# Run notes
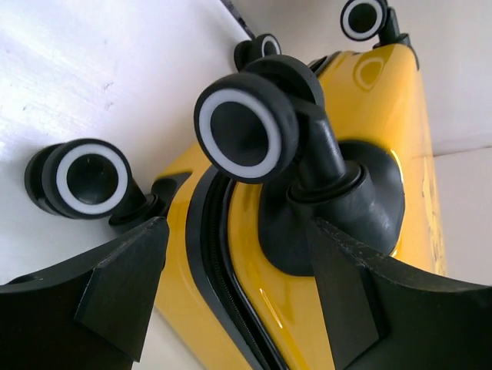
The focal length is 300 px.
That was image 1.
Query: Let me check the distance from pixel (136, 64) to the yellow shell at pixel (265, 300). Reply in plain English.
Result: Just about 247 mm.
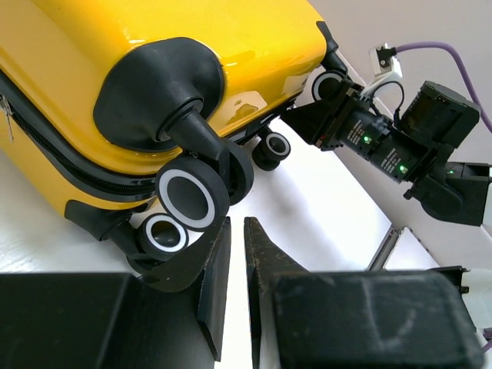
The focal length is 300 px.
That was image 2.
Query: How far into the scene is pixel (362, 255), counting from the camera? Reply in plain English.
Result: Looks like 567 mm.
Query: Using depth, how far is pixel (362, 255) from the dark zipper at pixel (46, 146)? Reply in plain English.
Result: It comes to 536 mm.
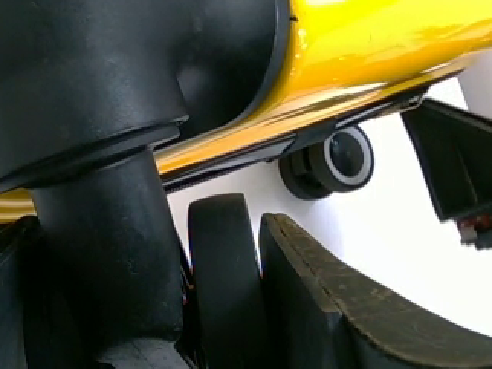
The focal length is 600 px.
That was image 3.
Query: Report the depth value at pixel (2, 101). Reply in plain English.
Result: Its depth is about 93 mm.
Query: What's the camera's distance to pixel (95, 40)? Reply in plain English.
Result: 95 mm or so.
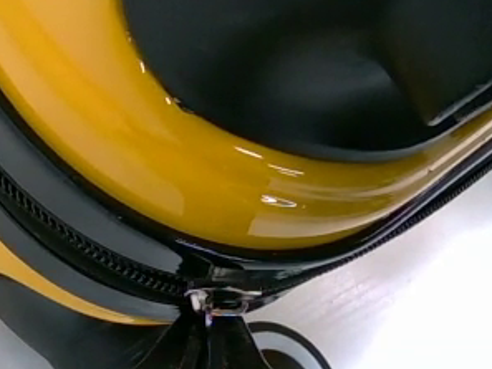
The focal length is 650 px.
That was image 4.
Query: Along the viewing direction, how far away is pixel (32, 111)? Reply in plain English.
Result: 123 mm, roughly.
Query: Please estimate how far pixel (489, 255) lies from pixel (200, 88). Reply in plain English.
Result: Estimated: 233 mm.
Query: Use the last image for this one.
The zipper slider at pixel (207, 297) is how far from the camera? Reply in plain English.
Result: Around 145 mm.
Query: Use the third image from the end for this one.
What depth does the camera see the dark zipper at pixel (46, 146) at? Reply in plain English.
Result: Looks like 242 mm.
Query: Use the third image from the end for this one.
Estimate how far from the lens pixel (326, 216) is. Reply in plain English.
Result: Depth: 566 mm.
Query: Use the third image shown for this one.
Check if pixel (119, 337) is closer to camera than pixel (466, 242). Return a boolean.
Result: True
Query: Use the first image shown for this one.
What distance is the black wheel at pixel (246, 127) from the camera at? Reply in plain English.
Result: 127 mm or so.
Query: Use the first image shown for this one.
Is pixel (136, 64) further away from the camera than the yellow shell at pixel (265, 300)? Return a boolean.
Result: True
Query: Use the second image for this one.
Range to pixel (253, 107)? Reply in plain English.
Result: Pixel (253, 107) sits about 311 mm away.
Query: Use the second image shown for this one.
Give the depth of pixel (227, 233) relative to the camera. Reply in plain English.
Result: Looks like 132 mm.
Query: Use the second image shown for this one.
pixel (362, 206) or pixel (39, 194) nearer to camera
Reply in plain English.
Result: Looks like pixel (39, 194).
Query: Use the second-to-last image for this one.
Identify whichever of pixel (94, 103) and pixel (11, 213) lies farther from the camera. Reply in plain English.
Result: Probably pixel (11, 213).
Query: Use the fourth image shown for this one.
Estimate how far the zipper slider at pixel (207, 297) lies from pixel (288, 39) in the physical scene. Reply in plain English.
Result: About 63 mm apart.
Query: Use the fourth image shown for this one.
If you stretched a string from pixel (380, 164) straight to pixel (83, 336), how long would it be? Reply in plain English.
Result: I get 99 mm.
